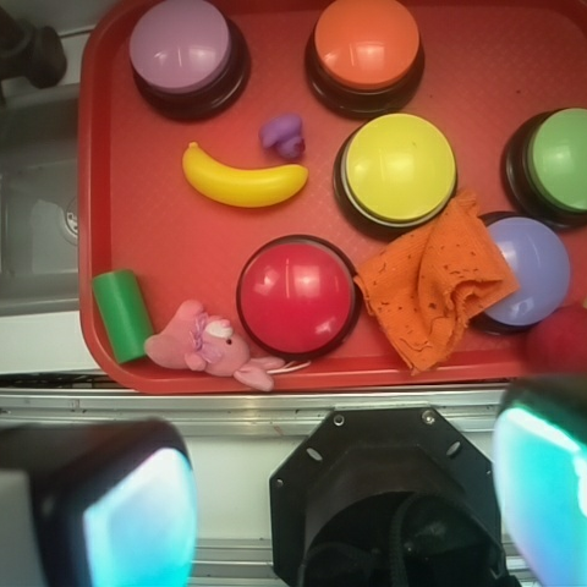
the yellow button at column 399, row 168 how wide
(in millimeters) Leave out the unit. 78
need distance the banana at column 243, row 182 to the yellow button at column 399, row 168
(in millimeters) Leave out the unit. 105
The yellow button at column 399, row 168 — depth, in millimeters? Leave out the unit. 265
